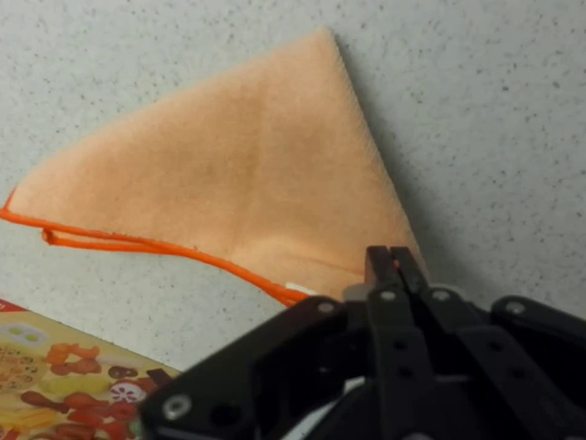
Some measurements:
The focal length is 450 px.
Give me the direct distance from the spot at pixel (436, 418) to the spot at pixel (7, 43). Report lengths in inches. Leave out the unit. 11.0
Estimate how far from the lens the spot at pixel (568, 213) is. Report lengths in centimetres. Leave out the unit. 20.5
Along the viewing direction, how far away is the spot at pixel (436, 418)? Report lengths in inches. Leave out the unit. 2.9
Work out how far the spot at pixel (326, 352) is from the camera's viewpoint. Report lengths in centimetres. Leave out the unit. 11.9
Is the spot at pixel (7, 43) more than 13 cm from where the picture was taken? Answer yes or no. yes
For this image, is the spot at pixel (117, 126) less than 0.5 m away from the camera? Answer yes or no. yes
